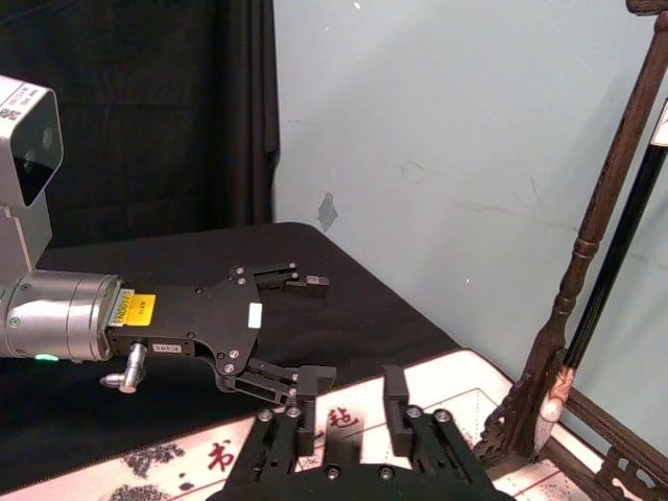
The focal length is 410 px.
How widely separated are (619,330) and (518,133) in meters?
0.20

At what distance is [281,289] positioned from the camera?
1.044 feet

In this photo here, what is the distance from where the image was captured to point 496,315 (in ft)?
1.46

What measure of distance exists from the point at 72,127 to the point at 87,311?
0.66 m

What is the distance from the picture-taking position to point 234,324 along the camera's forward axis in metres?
0.27

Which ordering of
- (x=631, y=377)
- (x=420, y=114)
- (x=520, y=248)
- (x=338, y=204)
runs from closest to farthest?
(x=631, y=377), (x=520, y=248), (x=420, y=114), (x=338, y=204)

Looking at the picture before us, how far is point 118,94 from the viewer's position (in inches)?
30.18

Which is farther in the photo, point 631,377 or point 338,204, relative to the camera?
point 338,204

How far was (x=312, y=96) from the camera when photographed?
2.376ft

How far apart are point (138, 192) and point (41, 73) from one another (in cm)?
25.9

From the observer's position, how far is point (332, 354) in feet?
1.48

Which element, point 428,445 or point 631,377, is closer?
point 428,445

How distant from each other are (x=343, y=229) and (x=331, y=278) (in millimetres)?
120

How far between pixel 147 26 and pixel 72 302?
689mm

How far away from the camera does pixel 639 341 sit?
12.74 inches

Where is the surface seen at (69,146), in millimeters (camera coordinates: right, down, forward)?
(-490, -195, 762)

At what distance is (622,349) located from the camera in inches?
13.20

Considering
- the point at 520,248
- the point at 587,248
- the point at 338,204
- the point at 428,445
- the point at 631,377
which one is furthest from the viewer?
the point at 338,204

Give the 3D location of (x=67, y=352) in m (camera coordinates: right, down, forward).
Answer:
(-0.161, 0.062, 0.249)

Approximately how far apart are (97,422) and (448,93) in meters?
0.47

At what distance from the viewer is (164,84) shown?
0.80 metres

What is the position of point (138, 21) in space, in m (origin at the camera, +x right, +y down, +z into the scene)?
(-0.349, -0.415, 0.735)

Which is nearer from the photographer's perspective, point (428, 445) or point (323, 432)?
point (428, 445)
